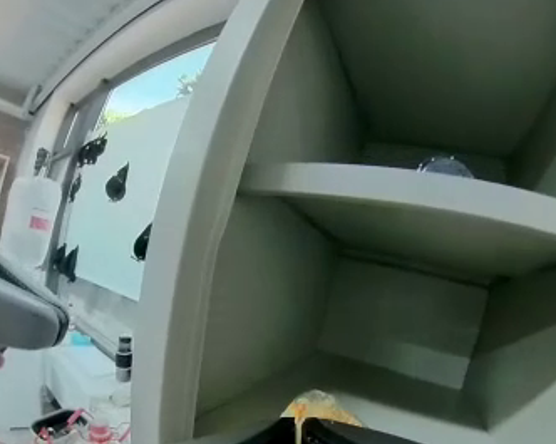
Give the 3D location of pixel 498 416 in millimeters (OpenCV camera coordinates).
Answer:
(260, 209, 171)

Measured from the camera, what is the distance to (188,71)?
5.435 feet

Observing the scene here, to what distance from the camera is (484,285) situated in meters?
0.352

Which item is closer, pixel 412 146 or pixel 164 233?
pixel 164 233

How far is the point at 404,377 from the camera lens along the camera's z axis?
363mm

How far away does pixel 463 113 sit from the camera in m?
0.333

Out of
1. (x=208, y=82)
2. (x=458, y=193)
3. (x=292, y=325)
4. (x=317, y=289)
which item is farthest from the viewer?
(x=317, y=289)

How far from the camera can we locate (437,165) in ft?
0.685

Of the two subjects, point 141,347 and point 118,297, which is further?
point 118,297

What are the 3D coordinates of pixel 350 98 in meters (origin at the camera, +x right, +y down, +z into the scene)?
(0.109, -0.200, 0.394)

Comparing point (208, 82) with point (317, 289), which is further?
point (317, 289)

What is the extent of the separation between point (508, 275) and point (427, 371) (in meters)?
0.222

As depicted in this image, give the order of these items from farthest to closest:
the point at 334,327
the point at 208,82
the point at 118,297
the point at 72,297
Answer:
the point at 72,297 → the point at 118,297 → the point at 334,327 → the point at 208,82

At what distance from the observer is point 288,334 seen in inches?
12.57

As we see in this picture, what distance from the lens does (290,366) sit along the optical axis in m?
0.337

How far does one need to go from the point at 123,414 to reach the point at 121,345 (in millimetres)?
422

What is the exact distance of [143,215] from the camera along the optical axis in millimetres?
1409

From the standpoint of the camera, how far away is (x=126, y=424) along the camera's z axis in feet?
2.044

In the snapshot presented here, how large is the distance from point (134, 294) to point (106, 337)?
48.9 cm

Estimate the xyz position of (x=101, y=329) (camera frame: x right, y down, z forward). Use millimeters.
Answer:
(-1238, 654, 1460)

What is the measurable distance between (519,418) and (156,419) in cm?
32.2

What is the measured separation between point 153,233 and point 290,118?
0.175m

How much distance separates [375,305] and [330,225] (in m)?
0.218
